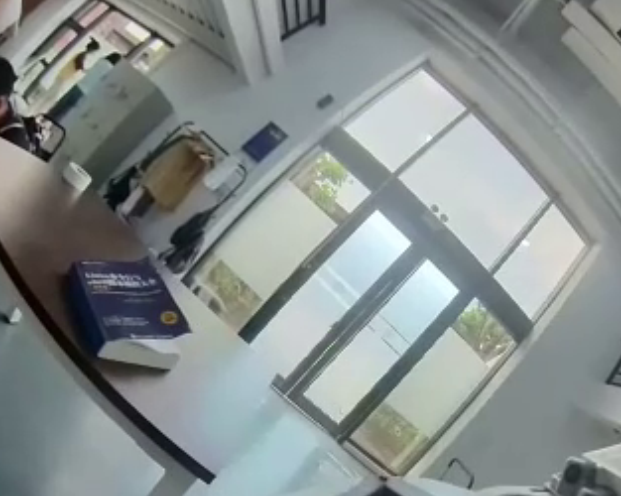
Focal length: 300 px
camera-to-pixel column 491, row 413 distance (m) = 2.62
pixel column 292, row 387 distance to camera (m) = 3.17
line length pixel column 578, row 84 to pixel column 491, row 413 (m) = 4.70
